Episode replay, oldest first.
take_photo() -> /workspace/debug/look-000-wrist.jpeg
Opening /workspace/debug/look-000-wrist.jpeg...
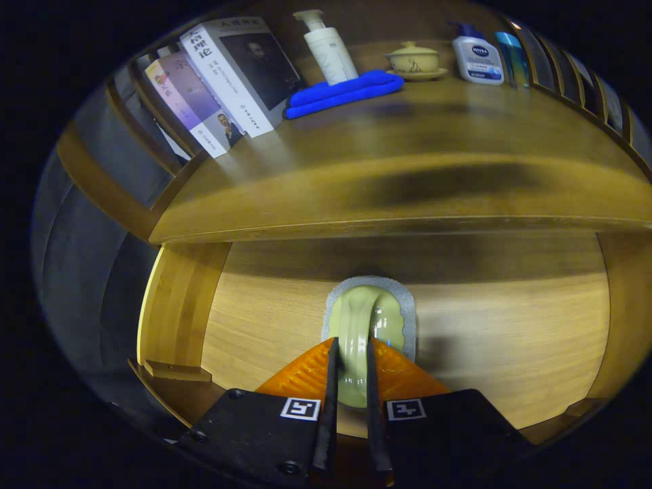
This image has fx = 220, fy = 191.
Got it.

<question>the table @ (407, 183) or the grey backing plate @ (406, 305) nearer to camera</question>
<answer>the table</answer>
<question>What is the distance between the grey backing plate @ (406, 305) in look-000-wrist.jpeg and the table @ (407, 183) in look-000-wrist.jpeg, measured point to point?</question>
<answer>0.101 m</answer>
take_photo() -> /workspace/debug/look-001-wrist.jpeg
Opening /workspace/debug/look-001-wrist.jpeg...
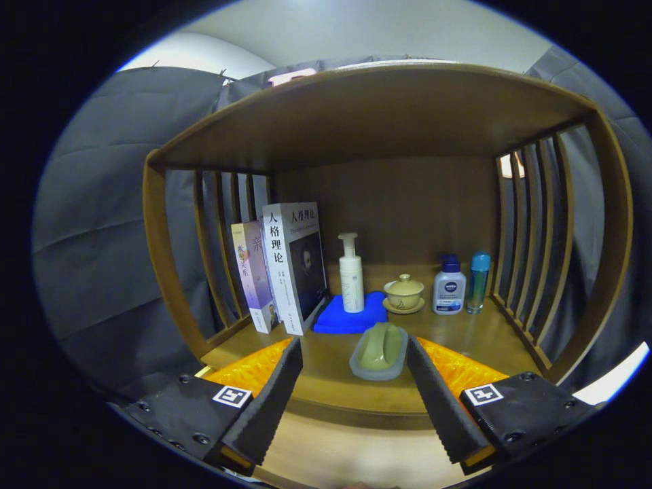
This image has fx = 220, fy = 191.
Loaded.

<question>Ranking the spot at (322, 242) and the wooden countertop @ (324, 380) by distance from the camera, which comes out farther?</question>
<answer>the spot at (322, 242)</answer>
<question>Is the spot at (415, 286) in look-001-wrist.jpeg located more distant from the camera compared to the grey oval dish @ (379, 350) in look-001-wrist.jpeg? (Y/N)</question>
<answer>Y</answer>
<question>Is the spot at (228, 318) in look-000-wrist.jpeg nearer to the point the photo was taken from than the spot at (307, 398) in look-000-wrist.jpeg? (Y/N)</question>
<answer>N</answer>
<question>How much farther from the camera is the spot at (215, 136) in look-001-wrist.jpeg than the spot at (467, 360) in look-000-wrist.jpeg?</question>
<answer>0.089 m</answer>
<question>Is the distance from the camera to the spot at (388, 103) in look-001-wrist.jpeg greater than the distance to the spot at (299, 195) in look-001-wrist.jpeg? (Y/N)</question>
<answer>N</answer>
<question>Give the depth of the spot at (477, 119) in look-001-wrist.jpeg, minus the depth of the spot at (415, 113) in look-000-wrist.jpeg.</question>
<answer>0.043 m</answer>
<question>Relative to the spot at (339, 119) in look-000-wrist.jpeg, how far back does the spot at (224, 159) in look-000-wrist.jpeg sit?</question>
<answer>0.050 m</answer>
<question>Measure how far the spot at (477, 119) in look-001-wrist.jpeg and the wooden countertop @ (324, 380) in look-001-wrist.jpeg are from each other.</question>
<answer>0.431 m</answer>
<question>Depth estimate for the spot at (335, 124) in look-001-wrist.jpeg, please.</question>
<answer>0.238 m</answer>
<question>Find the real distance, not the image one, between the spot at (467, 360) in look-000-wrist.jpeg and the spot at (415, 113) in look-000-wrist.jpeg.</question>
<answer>0.233 m</answer>
